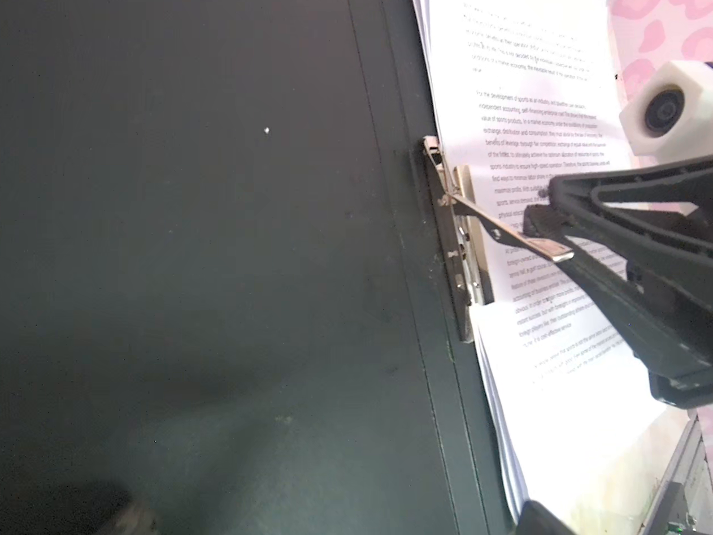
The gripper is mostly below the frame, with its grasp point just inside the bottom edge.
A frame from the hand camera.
Expressed in the hand's own frame, the displacement to the metal clip at pixel (459, 247) is 0.067 m right, 0.025 m up and 0.123 m forward.
